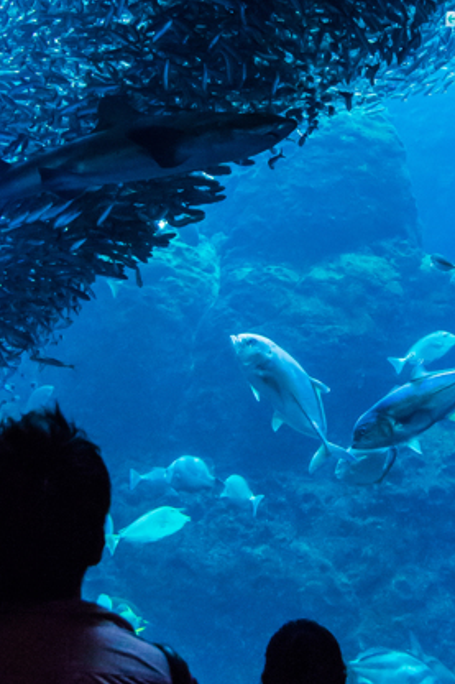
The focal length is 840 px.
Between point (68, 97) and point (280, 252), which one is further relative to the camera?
point (280, 252)

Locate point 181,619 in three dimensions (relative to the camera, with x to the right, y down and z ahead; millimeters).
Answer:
(-728, 3821, 13117)

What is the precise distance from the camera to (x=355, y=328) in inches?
619

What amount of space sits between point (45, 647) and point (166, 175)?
2.05 metres

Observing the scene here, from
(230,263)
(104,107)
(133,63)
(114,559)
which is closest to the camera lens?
(104,107)

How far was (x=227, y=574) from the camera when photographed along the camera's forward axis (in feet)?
42.5

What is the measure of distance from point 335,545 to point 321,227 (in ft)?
22.2

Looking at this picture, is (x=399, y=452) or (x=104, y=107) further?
(x=399, y=452)

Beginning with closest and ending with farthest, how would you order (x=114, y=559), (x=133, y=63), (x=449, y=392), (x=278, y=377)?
1. (x=133, y=63)
2. (x=449, y=392)
3. (x=278, y=377)
4. (x=114, y=559)

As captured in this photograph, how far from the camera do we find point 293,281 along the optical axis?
16.4 metres

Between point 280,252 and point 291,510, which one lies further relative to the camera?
point 280,252

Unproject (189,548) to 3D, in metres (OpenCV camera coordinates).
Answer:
(-0.60, 2.84, 12.99)

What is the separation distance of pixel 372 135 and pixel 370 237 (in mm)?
2352

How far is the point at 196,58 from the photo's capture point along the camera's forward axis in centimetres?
367

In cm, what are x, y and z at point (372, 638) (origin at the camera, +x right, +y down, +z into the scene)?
(191, 393, 1309)

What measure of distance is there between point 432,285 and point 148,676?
1666cm

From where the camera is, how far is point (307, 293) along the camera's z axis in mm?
16165

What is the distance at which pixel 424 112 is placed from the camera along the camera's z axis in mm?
37877

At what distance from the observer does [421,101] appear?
37065mm

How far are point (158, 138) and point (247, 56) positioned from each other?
116cm

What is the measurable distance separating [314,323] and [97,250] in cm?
1186

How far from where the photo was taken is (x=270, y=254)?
57.9 feet

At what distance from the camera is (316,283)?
16299mm
